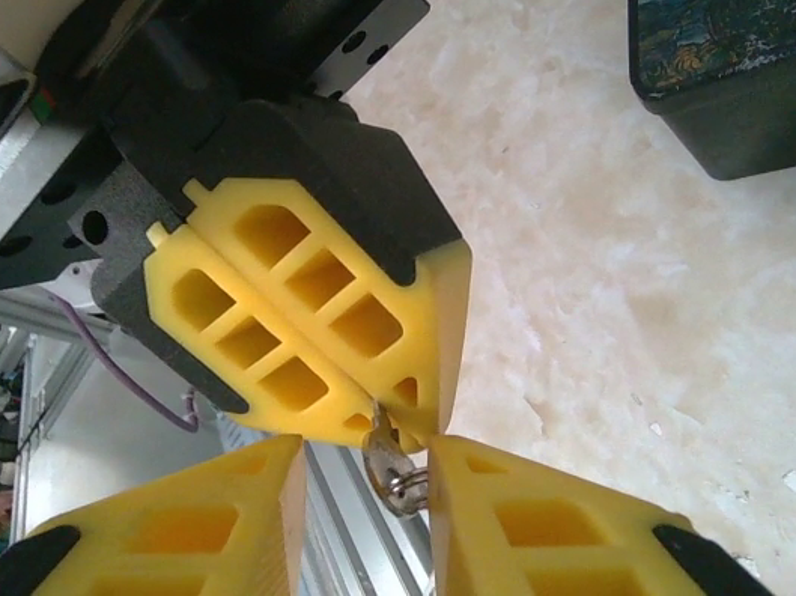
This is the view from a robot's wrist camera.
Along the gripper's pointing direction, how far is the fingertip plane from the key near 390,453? approx. 5 mm
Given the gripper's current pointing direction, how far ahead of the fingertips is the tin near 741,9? approx. 180 mm
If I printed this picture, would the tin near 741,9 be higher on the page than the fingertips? yes
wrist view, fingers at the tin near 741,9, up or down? up
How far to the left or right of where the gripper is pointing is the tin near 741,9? 150 mm to the right
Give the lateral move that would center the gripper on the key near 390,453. 4 mm to the right
